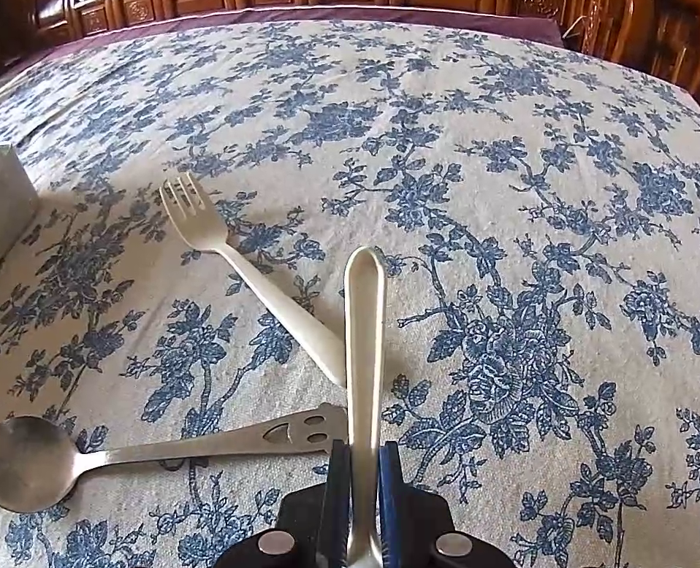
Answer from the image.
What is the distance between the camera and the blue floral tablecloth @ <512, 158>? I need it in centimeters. 26.9
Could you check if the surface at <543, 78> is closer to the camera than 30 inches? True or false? True
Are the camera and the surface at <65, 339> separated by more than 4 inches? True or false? True
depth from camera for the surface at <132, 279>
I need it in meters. 0.212
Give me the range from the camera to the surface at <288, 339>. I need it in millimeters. 182
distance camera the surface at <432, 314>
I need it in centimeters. 18.7
